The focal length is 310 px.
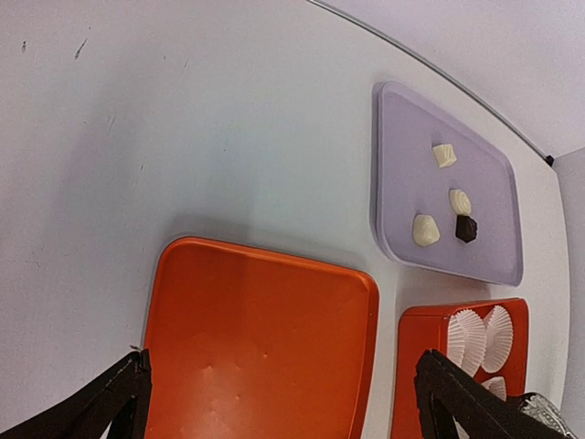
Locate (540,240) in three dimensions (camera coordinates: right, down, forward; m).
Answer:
(0.492, 0.049, 0.454)

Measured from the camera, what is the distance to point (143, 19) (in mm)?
246

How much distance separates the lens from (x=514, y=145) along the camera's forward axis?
0.486 metres

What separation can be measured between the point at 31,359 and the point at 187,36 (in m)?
0.309

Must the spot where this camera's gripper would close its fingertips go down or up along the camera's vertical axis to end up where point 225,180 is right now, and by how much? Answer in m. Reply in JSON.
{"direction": "up", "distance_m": 0.079}

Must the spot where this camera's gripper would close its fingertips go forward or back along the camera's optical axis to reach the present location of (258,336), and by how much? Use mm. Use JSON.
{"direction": "forward", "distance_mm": 128}

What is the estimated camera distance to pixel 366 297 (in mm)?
266

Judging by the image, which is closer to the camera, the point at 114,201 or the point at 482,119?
the point at 114,201

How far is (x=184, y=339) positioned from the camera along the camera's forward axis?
0.200m

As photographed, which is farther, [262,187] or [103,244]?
[262,187]

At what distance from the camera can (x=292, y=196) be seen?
0.262 m

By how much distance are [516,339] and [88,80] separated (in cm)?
54.3

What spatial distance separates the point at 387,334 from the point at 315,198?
0.144 meters

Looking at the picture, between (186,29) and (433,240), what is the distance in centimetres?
32.9

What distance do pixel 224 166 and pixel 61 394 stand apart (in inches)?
8.54

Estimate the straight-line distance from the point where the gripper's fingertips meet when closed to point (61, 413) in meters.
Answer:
0.068

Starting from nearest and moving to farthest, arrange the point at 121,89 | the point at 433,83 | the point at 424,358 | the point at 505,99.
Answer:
the point at 424,358 < the point at 121,89 < the point at 433,83 < the point at 505,99

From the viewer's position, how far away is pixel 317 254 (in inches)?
10.17

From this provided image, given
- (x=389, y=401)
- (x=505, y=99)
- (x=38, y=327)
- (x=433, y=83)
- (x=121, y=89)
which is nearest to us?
(x=38, y=327)

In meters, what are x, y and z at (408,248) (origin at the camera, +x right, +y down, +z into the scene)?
(0.126, 0.034, 0.298)

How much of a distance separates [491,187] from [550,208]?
11.83 inches

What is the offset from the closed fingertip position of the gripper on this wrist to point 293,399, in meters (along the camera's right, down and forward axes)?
(0.008, 0.094, 0.125)

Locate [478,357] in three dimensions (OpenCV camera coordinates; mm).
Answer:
(223, 163, 282)

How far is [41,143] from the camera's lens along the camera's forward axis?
0.188 metres

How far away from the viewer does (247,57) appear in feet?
0.920

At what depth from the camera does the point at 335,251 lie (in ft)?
0.872

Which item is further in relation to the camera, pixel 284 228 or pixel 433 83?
pixel 433 83
